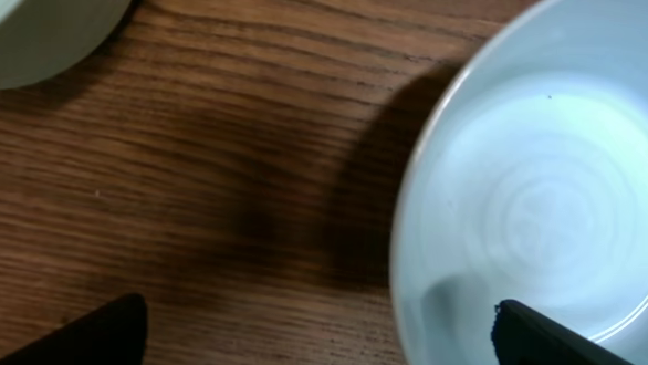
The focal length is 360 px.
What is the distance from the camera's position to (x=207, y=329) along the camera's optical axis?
12.0 cm

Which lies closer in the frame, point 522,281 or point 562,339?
point 562,339

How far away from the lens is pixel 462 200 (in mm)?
114

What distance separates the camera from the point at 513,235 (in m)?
0.114

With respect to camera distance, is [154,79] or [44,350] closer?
[44,350]

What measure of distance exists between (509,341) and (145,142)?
12.0cm

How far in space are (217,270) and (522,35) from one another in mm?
115

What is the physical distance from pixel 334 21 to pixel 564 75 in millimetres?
71

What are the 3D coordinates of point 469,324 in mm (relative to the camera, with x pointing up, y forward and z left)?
(-46, 115, -47)

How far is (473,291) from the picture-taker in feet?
0.379

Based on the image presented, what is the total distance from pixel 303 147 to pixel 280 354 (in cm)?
7.0

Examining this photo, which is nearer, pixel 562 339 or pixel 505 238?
pixel 562 339

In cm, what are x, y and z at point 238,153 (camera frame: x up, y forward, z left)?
(1.0, 11.7, 2.8)

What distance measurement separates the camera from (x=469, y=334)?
0.377 feet

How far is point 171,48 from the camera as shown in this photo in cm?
11.5

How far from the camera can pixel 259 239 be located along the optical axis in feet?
0.388

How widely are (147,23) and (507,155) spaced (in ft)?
0.400

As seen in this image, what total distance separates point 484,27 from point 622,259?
0.283ft

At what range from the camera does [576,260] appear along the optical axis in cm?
11.4

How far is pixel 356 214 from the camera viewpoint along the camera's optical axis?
11.8cm

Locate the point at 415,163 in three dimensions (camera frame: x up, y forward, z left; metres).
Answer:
(0.006, 0.111, -0.028)
